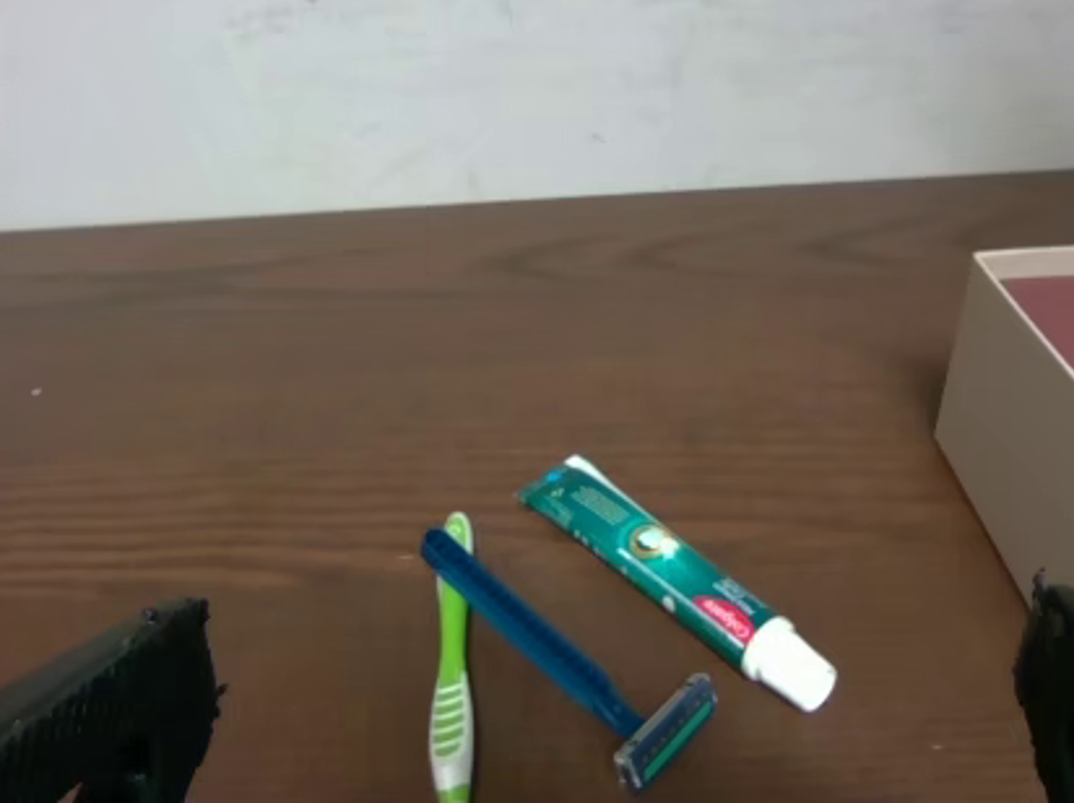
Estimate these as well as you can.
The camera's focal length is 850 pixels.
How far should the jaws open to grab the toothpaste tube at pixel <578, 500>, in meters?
0.021 meters.
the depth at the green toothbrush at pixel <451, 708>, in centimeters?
25.2 centimeters.
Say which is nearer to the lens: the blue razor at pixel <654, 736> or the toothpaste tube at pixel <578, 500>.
The blue razor.
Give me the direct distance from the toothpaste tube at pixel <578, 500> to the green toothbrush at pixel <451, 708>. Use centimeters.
9.8 centimeters.
